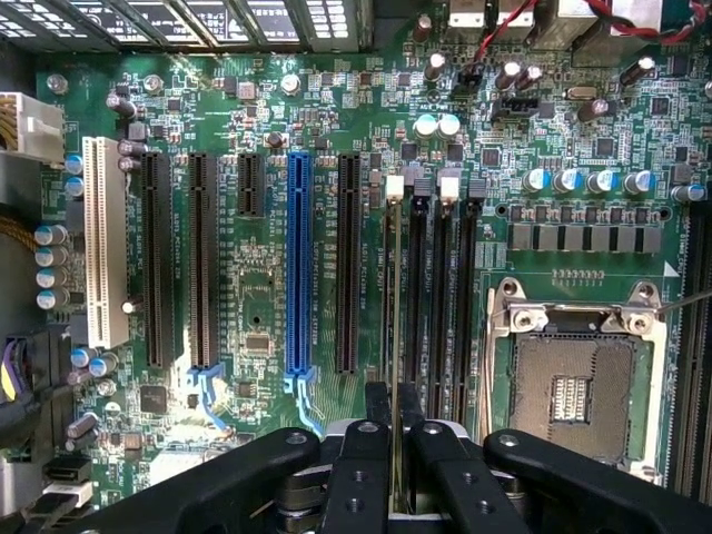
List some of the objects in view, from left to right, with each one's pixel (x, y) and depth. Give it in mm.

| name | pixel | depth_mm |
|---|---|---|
| silver cylindrical capacitor | [45, 235] | 179 |
| silver cylindrical capacitor | [50, 277] | 181 |
| silver cylindrical capacitor | [50, 298] | 181 |
| silver cylindrical capacitor | [79, 427] | 185 |
| white PCI slot | [105, 193] | 170 |
| silver cylindrical capacitor | [125, 108] | 176 |
| black expansion slot | [156, 193] | 174 |
| black expansion slot | [204, 267] | 177 |
| blue expansion slot | [299, 180] | 174 |
| black expansion slot | [348, 200] | 176 |
| black expansion slot | [417, 229] | 178 |
| silver cylindrical capacitor | [435, 65] | 164 |
| silver cylindrical capacitor | [507, 75] | 164 |
| silver cylindrical capacitor | [531, 75] | 163 |
| silver cylindrical capacitor | [565, 181] | 169 |
| silver cylindrical capacitor | [594, 109] | 164 |
| silver cylindrical capacitor | [602, 181] | 169 |
| silver cylindrical capacitor | [636, 183] | 168 |
| silver cylindrical capacitor | [644, 66] | 160 |
| silver cylindrical capacitor | [692, 193] | 167 |

